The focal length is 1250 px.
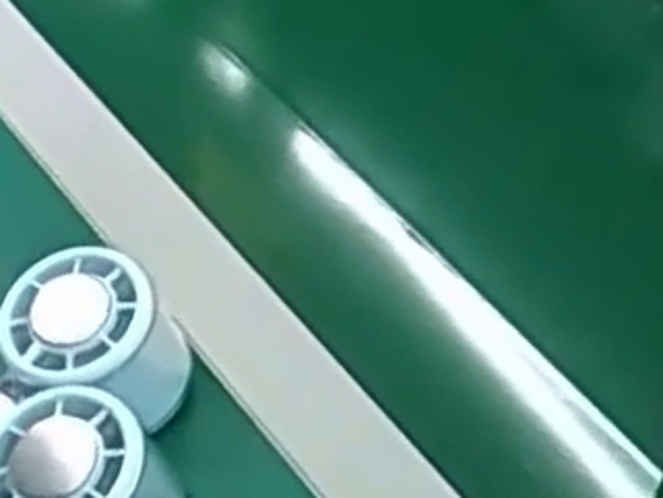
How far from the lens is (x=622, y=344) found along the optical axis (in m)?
1.29

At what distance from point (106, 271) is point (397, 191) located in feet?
3.33

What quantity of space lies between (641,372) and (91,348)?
0.92m

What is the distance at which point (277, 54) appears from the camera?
4.776ft

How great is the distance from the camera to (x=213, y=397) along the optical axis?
0.50 m

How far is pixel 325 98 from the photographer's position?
1437 millimetres

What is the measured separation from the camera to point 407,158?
1.41 m

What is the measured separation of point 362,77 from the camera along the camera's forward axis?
1.38m

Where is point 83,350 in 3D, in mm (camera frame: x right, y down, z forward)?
(-87, 36, 451)

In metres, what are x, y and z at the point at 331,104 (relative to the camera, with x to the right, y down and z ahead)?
(0.001, -0.165, 1.434)

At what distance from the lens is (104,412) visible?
433 millimetres

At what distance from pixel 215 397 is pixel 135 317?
6.5 centimetres

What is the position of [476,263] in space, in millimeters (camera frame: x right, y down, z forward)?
(162, 16, 1389)

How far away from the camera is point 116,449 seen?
42.7 centimetres

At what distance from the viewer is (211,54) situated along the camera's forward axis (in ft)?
5.64
